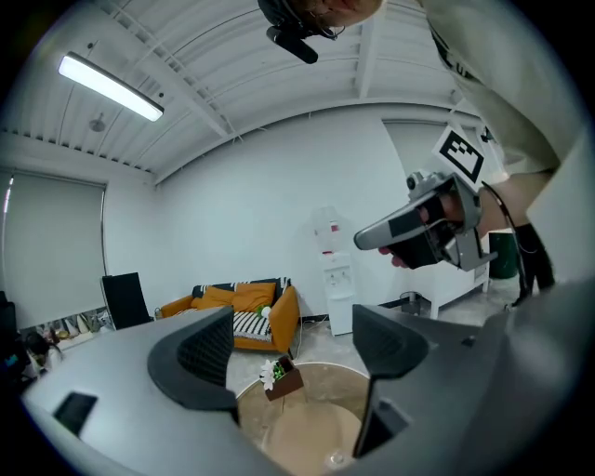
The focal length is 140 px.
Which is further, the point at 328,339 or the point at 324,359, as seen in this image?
the point at 328,339

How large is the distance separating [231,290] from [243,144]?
7.174 ft

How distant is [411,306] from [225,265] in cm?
249.7

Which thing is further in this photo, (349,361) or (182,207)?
(182,207)

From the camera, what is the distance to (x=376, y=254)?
61.33 inches

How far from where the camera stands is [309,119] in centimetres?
168.3

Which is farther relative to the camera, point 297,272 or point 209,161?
point 209,161

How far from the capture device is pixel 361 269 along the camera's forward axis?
159.1 cm

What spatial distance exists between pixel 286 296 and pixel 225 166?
6.798ft

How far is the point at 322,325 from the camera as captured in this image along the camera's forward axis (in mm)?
1553

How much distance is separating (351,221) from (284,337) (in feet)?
4.671

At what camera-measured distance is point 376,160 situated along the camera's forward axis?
1536 millimetres

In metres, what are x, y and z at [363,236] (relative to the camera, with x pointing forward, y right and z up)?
(0.156, 0.079, 0.002)

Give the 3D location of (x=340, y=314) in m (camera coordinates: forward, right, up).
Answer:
(1.320, 0.453, -0.797)

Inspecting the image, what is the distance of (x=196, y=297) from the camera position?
184.2 cm

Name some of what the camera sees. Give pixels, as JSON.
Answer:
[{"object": "small container", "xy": [338, 457]}]

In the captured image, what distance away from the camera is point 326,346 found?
1186 millimetres

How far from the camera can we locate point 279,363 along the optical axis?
49.3cm
